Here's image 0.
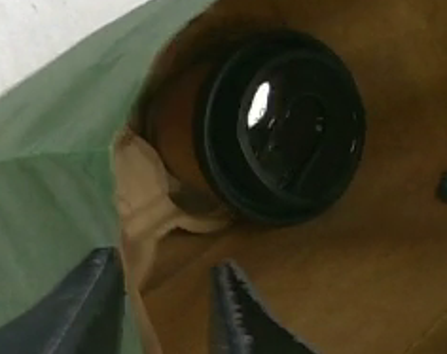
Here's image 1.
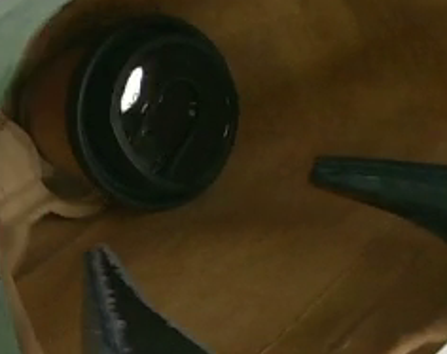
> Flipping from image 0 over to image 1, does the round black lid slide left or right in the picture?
Left.
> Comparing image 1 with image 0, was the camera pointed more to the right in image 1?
Yes.
